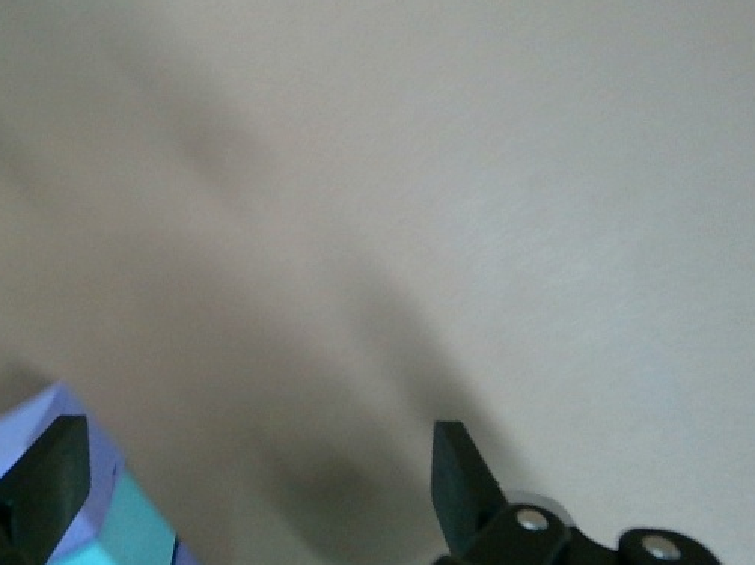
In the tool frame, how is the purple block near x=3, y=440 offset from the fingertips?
14.4 cm to the left; 6.0 cm down; 13.4 cm forward
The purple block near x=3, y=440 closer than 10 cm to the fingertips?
no
